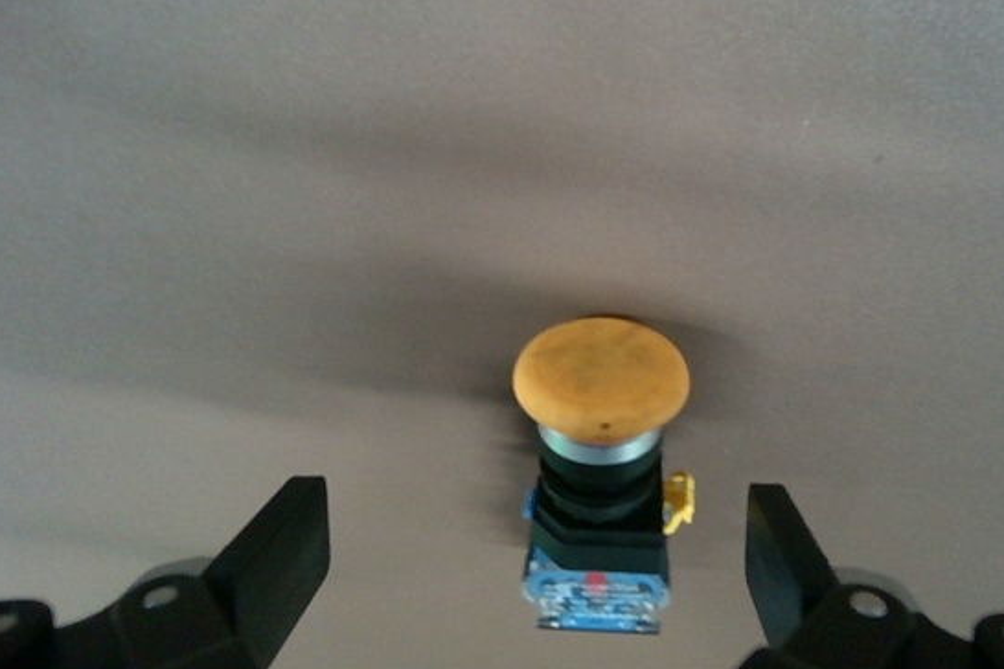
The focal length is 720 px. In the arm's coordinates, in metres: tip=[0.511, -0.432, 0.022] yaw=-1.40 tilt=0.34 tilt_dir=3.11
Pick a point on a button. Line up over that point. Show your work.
Button: at (600, 476)
Spot straight below the gripper: (540, 511)
Gap right in the image ≈ 0.015 m
Gap up in the image ≈ 0.016 m
Image right, in the arm's axes = (cos(yaw), sin(yaw)) = (cos(-1.40), sin(-1.40)) = (0.170, -0.985)
Image up, in the arm's axes = (-sin(yaw), cos(yaw)) = (0.985, 0.170)
Move = gap right × image right + gap up × image up = 0.015 × (0.170, -0.985) + 0.016 × (0.985, 0.170) = (0.018, -0.012) m
Target = tip + move = (0.511, -0.432) + (0.018, -0.012) = (0.529, -0.444) m
Length of the move = √(0.018² + (-0.012)²) = 0.022 m
Lined up before the move (within 0.02 m)? 0.022 ≥ 0.02, so no
